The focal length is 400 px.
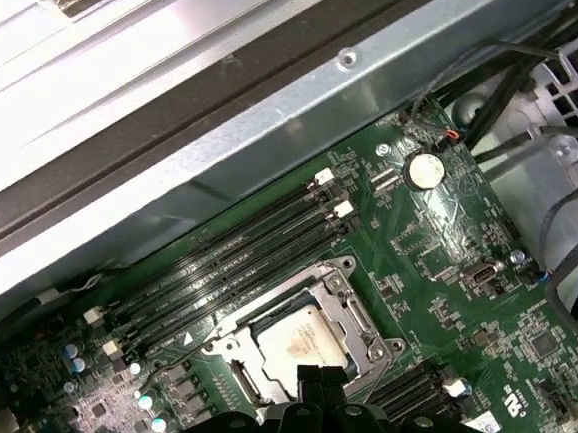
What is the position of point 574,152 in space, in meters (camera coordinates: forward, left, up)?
(0.241, -0.177, 0.040)

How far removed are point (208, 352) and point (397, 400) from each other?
11.2 cm

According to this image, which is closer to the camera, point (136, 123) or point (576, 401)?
point (136, 123)

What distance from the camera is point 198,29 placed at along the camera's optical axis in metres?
0.26

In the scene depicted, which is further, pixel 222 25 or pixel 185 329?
pixel 222 25

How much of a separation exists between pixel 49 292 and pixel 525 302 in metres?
0.26

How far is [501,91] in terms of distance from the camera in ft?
0.79

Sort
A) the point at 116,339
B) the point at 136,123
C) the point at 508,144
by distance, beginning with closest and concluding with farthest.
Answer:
the point at 136,123 < the point at 116,339 < the point at 508,144

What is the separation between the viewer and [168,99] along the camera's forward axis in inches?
3.26

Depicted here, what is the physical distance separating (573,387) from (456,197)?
13.0 cm

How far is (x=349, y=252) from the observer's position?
9.11 inches

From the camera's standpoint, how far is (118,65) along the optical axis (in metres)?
0.26

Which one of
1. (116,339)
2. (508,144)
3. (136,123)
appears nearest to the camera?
(136,123)

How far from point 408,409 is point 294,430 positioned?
0.15m

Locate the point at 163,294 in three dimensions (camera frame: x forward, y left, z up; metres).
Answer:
(0.229, 0.073, -0.045)

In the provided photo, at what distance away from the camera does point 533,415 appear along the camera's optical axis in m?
0.23

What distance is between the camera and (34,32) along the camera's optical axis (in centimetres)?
25.6

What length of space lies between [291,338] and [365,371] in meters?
0.05

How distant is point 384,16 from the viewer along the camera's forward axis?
0.08 metres

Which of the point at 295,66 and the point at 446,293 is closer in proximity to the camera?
the point at 295,66

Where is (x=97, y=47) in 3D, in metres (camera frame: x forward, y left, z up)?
(0.256, 0.125, 0.110)

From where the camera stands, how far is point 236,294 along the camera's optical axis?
0.750 ft

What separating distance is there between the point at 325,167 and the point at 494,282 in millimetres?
117
